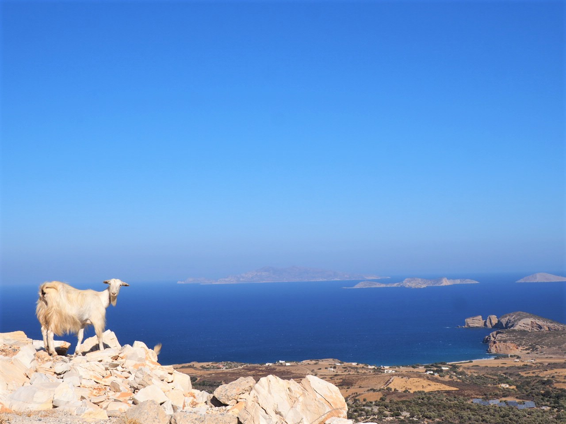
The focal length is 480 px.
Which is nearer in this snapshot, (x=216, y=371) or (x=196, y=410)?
(x=196, y=410)

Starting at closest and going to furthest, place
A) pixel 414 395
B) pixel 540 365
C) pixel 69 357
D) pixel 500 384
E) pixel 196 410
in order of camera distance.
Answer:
1. pixel 196 410
2. pixel 69 357
3. pixel 414 395
4. pixel 500 384
5. pixel 540 365

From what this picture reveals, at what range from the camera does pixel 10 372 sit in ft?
34.6

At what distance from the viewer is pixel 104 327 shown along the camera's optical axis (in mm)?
14273

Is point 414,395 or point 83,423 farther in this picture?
point 414,395

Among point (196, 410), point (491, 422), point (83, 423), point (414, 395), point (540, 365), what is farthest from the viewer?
point (540, 365)

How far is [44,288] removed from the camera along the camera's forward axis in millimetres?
13062

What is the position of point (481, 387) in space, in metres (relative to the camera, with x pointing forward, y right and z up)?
(40.22, 16.70, -14.77)

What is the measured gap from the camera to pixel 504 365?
61.1 metres

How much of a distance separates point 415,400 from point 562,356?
173 ft

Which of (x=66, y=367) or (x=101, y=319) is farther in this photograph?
(x=101, y=319)

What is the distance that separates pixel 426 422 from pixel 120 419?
68.2ft

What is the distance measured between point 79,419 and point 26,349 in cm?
386

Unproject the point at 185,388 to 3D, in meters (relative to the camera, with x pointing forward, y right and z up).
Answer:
(13.36, -2.74, -4.93)

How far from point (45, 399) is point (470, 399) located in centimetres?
3159

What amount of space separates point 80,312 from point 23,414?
181 inches

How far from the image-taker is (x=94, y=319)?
45.1 ft

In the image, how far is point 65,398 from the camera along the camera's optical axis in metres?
9.86

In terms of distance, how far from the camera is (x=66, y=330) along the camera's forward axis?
43.8 ft

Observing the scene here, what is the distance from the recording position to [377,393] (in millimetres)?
34438

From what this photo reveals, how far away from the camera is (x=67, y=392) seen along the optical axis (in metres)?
9.98

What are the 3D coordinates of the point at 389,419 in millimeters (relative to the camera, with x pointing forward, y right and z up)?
(25203, 5636, -10981)

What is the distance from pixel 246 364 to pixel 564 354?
163 feet
